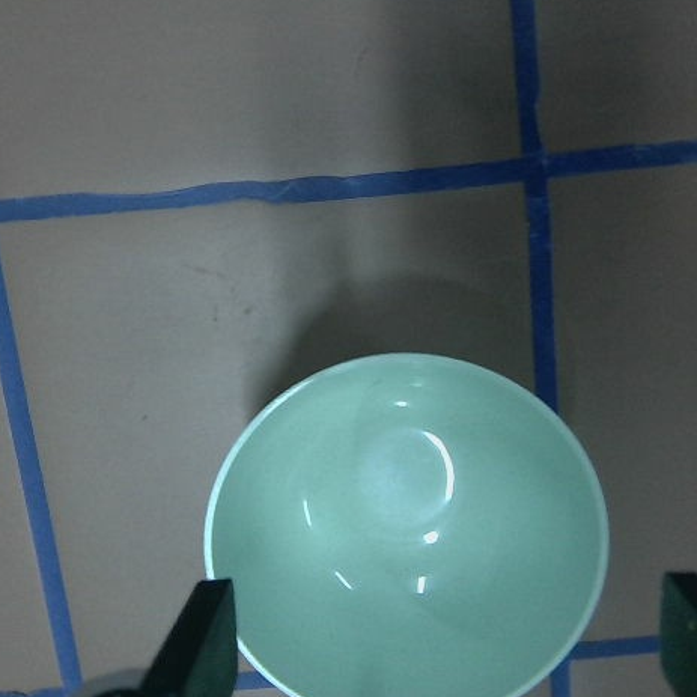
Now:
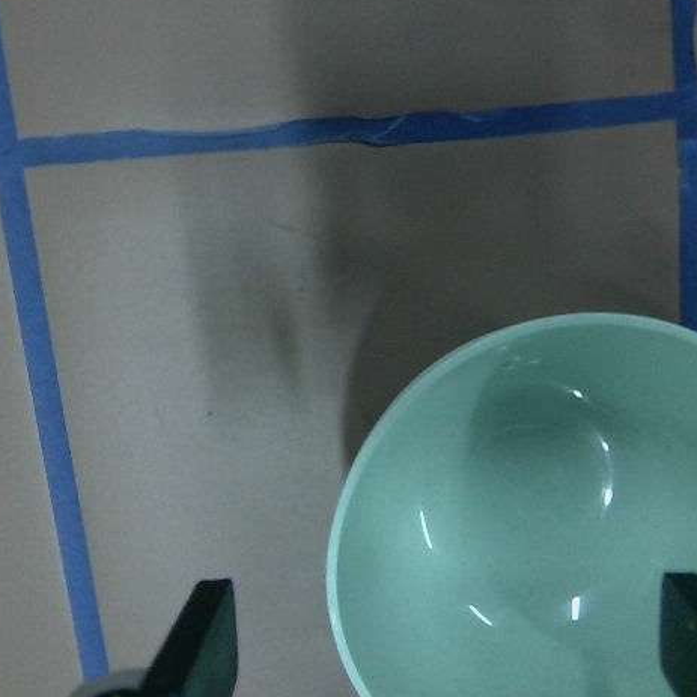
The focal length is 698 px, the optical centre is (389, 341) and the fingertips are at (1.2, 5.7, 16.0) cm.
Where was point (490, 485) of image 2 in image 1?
[359, 482]
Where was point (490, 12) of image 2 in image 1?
[364, 95]
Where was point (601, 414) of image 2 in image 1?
[446, 432]
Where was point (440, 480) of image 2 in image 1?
[318, 476]
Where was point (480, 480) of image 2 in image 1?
[351, 478]
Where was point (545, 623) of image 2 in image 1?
[401, 594]
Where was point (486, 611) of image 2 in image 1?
[355, 583]
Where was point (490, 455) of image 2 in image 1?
[359, 459]
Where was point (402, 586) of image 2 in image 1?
[288, 559]
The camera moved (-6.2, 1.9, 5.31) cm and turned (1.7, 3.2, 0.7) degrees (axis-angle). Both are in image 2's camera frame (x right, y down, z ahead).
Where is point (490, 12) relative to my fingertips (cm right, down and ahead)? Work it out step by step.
Match in image 1: (364, 95)
Lens distortion: small
Without the rotation = (364, 95) rotated by (-1.7, -3.2, -0.7) degrees = (322, 118)
Shift in x = 322 − 490 = -168 px
Pixels from centre = 322 − 389 = -67 px
Depth = (focal length × move right − pixels from centre × move ahead) / shift = (698 × (-6.2) − (-67) × 5.31) / (-168) = (-4327.6 − (-355.77)) / (-168) = -3971.83 / (-168) = 23.6 cm
Right of the camera = (x − centre x) × depth / focal length = (490 − 389) × 23.6 / 698 = 3.4 cm
Down from the camera = (y − centre y) × depth / focal length = (12 − 341) × 23.6 / 698 = -11.1 cm
Offset = (right, down, depth) − fingertips = (3.4, -11.1, 23.6) − (1.2, 5.7, 16.0) = (2.2, -16.8, 7.6) cm
Between the fingers? no
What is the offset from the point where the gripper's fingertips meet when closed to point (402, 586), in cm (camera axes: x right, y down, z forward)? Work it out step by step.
Match in image 1: (288, 559)
Lens distortion: small
Without the rotation = (288, 559) rotated by (-1.7, -3.2, -0.7) degrees = (249, 586)
Shift in x = 249 − 402 = -153 px
Pixels from centre = 249 − 389 = -140 px
Depth = (focal length × move right − pixels from centre × move ahead) / shift = (698 × (-6.2) − (-140) × 5.31) / (-153) = (-4327.6 − (-743.4)) / (-153) = -3584.2 / (-153) = 23.4 cm
Right of the camera = (x − centre x) × depth / focal length = (402 − 389) × 23.4 / 698 = 0.4 cm
Down from the camera = (y − centre y) × depth / focal length = (586 − 341) × 23.4 / 698 = 8.2 cm
Offset = (right, down, depth) − fingertips = (0.4, 8.2, 23.4) − (1.2, 5.7, 16.0) = (-0.8, 2.5, 7.4) cm
Between the fingers? no
